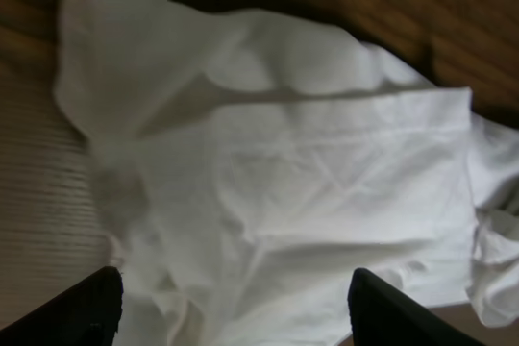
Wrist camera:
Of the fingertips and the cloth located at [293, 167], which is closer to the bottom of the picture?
The fingertips are closer to the bottom edge than the cloth located at [293, 167].

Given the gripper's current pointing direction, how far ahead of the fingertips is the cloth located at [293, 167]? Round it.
0.09 metres ahead.

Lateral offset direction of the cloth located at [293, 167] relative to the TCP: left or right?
Right, no doubt.

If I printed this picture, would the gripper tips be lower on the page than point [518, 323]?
No.

